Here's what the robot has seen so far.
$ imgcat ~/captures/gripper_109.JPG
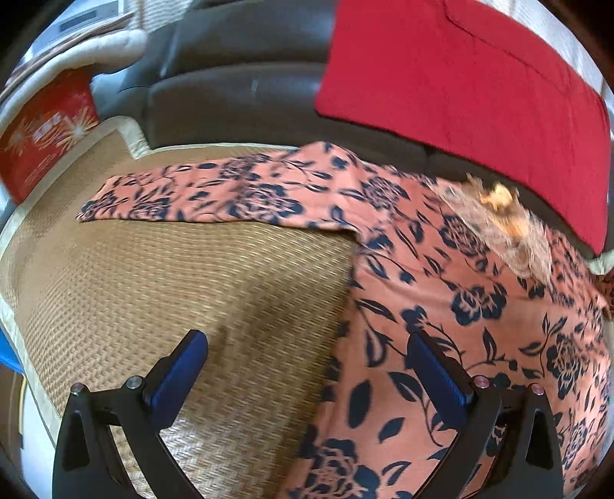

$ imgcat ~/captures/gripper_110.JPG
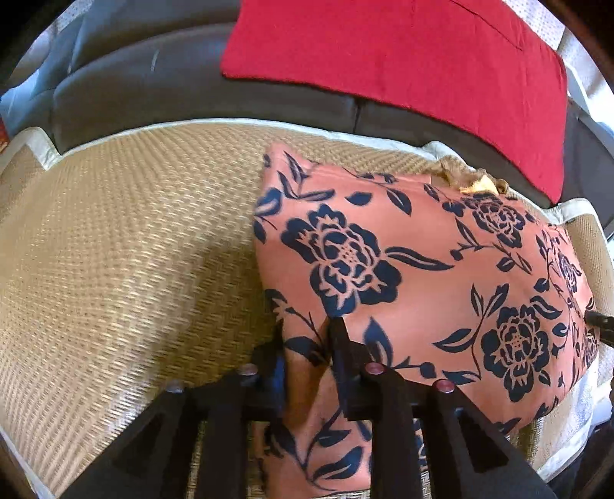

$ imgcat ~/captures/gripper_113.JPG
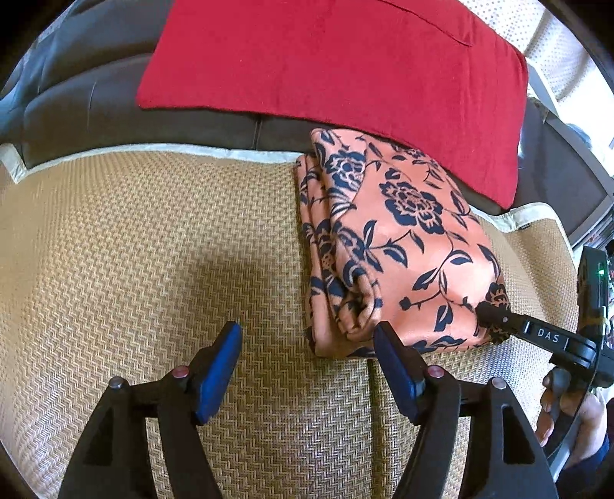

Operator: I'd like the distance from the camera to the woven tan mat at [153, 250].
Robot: 0.180 m
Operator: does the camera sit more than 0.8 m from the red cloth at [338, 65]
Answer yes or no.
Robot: no
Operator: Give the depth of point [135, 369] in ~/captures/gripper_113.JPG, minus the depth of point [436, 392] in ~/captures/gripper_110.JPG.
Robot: 0.065 m
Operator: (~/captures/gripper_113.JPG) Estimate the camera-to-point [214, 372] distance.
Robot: 0.079 m
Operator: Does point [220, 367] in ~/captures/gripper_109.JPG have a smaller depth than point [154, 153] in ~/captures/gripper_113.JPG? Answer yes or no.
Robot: yes
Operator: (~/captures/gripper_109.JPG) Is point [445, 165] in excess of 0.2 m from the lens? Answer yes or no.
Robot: yes
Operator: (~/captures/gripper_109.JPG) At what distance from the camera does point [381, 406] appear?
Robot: 0.121 m
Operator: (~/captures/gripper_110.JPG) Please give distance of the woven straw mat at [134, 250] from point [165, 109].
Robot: 0.302 m
